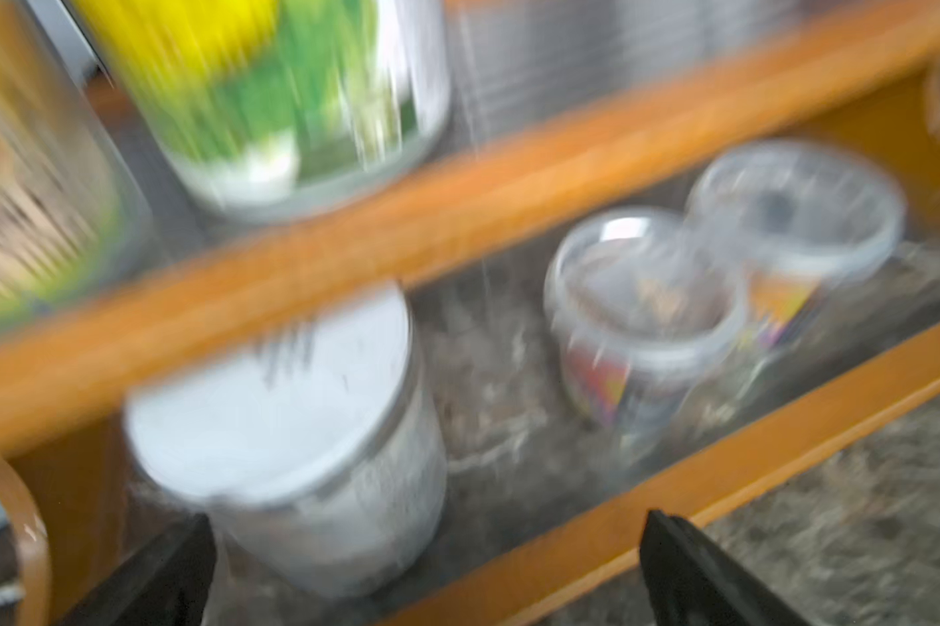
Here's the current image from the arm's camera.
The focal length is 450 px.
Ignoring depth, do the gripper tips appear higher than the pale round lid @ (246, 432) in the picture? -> no
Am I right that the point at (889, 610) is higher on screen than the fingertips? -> no
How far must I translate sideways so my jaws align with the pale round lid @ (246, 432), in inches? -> 1.7 inches left
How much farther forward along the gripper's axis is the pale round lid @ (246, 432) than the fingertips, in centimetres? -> 2.0 centimetres
